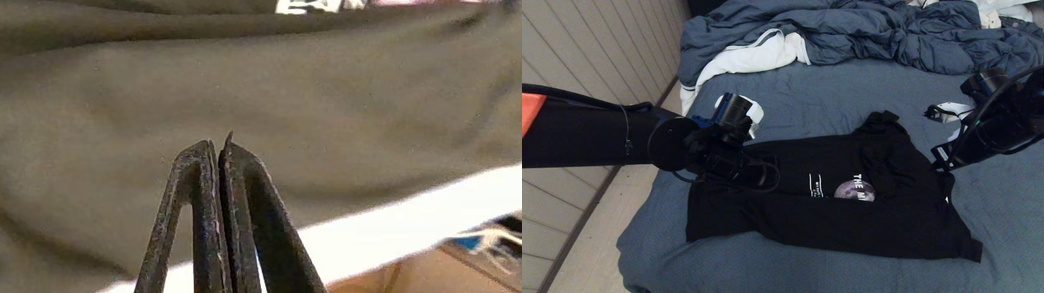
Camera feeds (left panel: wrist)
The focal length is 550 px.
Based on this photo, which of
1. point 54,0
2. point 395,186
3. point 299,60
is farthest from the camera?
point 395,186

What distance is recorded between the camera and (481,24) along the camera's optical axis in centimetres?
30.6

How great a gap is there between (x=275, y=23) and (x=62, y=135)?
10.1 centimetres

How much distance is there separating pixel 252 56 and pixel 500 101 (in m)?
0.195

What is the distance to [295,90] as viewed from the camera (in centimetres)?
24.9

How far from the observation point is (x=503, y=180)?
44.7 centimetres

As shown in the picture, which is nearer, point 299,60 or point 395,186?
point 299,60

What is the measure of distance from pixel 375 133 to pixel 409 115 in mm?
23

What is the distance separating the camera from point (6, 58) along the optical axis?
0.545 feet

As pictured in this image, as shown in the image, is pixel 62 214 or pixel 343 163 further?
pixel 343 163

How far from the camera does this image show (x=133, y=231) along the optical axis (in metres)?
0.219

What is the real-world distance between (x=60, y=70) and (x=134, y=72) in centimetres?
2.8

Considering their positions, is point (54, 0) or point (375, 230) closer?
point (54, 0)

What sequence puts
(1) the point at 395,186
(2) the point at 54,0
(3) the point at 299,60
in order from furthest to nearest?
(1) the point at 395,186
(3) the point at 299,60
(2) the point at 54,0

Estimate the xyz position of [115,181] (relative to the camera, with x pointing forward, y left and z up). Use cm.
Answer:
(20.6, 5.6, -1.4)

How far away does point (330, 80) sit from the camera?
259mm

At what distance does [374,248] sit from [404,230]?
2.4cm

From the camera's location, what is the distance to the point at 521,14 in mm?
325

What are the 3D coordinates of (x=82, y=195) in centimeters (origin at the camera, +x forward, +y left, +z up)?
(19.8, 6.7, -1.8)

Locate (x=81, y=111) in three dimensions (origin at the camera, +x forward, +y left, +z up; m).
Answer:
(0.184, 0.062, 0.012)

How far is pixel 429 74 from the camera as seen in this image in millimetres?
303

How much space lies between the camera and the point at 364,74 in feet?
0.892

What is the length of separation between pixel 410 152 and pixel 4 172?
228mm
